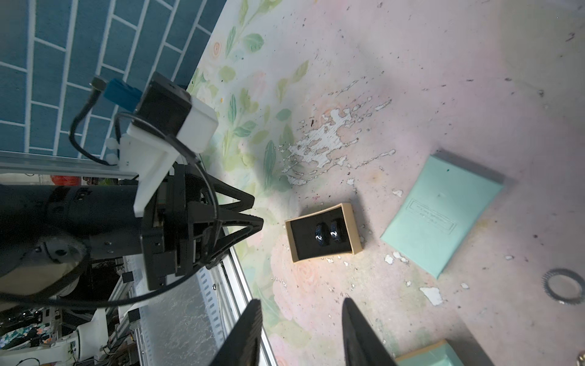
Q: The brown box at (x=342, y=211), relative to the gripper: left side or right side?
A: Right
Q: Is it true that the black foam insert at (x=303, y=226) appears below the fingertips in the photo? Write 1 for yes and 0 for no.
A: 0
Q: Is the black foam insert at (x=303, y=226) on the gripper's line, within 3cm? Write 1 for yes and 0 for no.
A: 0
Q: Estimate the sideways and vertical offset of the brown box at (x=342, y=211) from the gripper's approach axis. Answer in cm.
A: 4.5cm right / 2.1cm down
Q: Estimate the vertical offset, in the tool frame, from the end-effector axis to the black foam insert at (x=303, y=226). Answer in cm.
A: 5.5cm down
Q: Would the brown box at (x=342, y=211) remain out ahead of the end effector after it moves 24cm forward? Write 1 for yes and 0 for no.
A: 0
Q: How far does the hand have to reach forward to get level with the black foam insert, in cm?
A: 13.3cm
